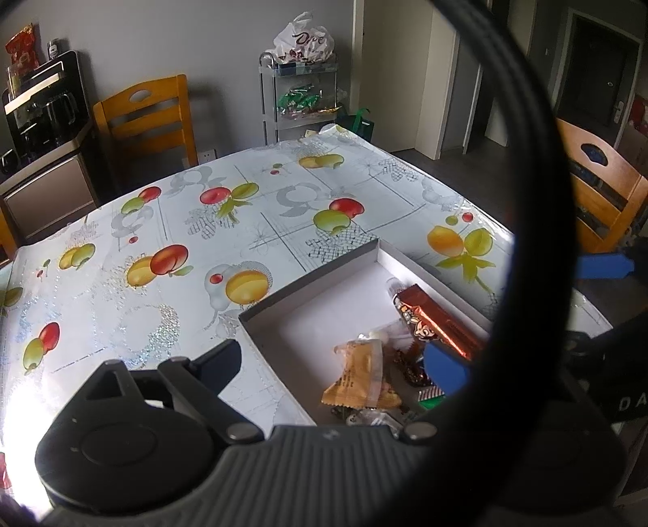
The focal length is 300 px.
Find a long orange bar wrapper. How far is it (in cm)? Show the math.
Pixel: (428, 321)
Endpoints: (422, 341), (447, 312)
Apparent span = √((447 - 422)² + (341 - 312)²) = 38 px
Physical span ≈ 3.7 cm
Distance from the camera = focal length · physical span / apparent span = 300 · 3.7 / 38 = 29.2 cm
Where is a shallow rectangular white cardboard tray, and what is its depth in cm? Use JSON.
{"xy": [295, 328], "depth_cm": 31.3}
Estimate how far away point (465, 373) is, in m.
0.094
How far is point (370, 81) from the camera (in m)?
1.671
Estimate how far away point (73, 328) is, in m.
0.296
